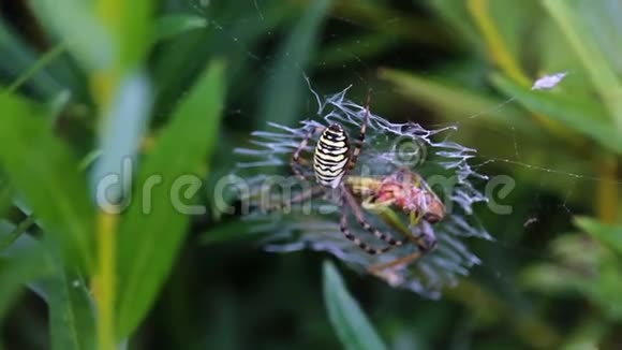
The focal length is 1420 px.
### Compare the depth of the green leaf at 166,214 and the surface at 521,274. Which is farther?
surface at 521,274

### If you stretched a string from the spider web at 374,164 straight to the green leaf at 166,214, how long would it be, in m? A rough figure will do. Number only.
0.09

### i need the depth for the spider at 335,176
Give it in m. A rough figure will do. Number only.
0.33

### what is distance between the surface at 521,274 and the surface at 215,198
Give it in m. A rough figure will do. Number only.
0.08

### Range to the spider web at 374,164, in m? A rough figure will do. Number only.
0.33

### What's the depth to the surface at 547,173, in m? A rough figure will do. Number only.
0.34

### Checking: how far is the surface at 578,198 from the spider at 335,176, in m? A rough figure will do. Number only.
0.07

